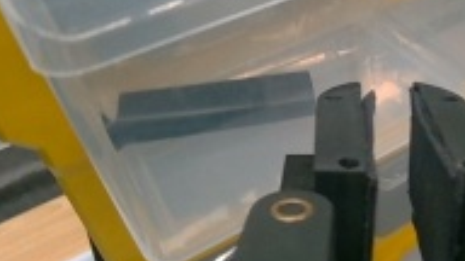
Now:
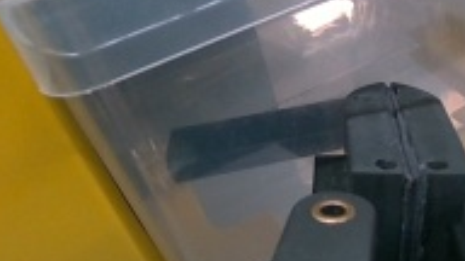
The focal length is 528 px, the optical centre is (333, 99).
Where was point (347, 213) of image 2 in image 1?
on the gripper
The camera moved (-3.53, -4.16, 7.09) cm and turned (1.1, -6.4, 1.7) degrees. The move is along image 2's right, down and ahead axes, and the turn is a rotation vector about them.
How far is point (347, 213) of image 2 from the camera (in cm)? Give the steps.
Match in image 1: it moves with the camera, so can't triangulate
Depth by eye ~ 7.4 cm
